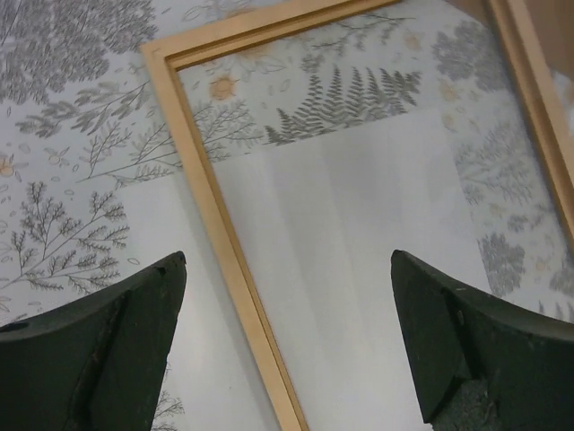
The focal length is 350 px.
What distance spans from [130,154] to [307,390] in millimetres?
252

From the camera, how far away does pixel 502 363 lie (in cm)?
7.1

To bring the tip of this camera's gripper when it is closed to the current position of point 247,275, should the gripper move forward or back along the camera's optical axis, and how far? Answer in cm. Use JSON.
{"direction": "forward", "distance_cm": 14.8}

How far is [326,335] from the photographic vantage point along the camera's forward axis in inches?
12.20

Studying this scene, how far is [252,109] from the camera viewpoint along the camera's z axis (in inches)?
12.14

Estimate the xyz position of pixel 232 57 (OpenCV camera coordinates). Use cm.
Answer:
(-5.3, -14.0, 30.8)

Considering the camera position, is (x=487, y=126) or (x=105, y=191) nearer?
(x=105, y=191)

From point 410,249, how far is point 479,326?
0.25 metres

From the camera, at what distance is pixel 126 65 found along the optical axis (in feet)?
0.97

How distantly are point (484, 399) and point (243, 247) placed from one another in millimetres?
241

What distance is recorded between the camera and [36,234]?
28.2 cm

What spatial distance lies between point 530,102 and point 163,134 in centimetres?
35.1

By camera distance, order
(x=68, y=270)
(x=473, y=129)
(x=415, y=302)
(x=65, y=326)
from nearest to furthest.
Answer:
1. (x=65, y=326)
2. (x=415, y=302)
3. (x=68, y=270)
4. (x=473, y=129)

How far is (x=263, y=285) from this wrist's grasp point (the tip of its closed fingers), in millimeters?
162

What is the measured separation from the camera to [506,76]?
342 mm

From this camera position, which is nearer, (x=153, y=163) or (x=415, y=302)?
(x=415, y=302)

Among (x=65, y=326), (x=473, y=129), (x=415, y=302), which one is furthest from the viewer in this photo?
(x=473, y=129)

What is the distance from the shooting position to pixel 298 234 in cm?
31.0

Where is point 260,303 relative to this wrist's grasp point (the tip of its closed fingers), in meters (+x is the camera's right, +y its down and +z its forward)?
(-0.025, 0.054, 0.149)

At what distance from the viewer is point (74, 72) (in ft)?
0.95

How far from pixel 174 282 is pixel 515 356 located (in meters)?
0.11

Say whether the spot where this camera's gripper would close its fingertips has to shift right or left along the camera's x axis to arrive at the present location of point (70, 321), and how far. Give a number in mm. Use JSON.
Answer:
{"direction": "left", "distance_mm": 48}

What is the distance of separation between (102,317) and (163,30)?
292 millimetres

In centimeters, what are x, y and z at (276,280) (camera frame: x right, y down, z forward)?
(-1.4, 5.6, 30.6)

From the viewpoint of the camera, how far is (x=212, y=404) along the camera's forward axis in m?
0.29

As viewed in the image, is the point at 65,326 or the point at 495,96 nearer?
the point at 65,326

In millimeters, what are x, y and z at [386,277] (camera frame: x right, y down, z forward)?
(85, 56, 319)
